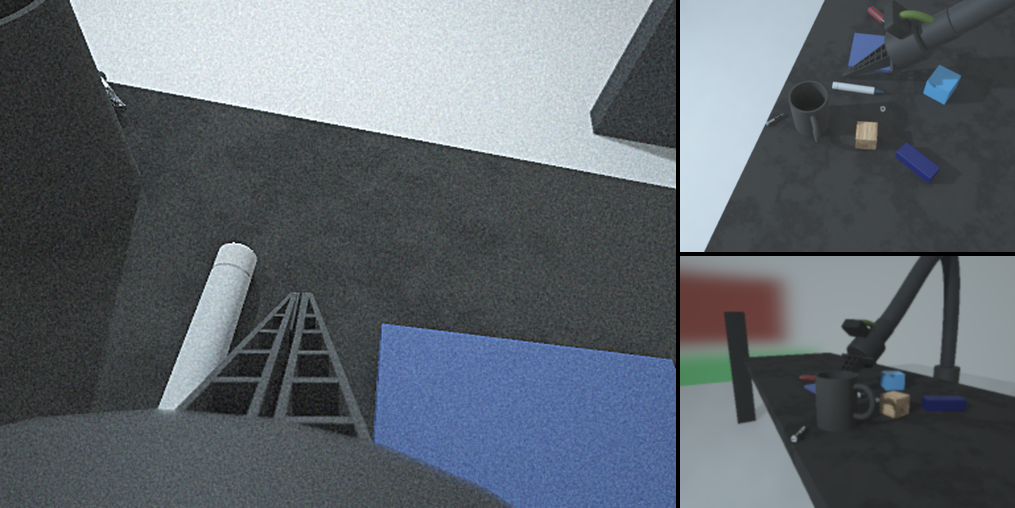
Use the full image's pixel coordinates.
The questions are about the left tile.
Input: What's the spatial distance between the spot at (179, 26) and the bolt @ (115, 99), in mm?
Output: Close to 2154 mm.
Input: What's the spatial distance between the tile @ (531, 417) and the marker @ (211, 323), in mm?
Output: Close to 107 mm.
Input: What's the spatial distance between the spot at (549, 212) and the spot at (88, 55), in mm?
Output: Close to 200 mm.
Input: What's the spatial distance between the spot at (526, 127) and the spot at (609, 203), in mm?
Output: Close to 1659 mm.
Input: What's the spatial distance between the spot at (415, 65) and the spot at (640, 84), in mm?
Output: Close to 850 mm.
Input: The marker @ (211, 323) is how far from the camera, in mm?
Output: Its depth is about 148 mm.
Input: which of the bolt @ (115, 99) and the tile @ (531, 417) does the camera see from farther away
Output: The bolt is farther.
